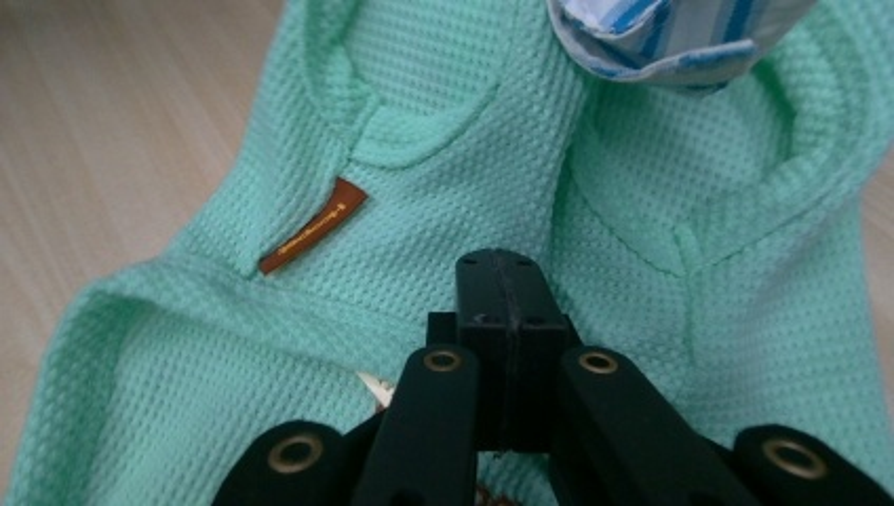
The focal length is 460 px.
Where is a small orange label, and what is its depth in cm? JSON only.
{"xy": [315, 226], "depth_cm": 12.8}
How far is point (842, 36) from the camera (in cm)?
13.0
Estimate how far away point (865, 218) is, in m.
0.117
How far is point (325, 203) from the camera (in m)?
0.132
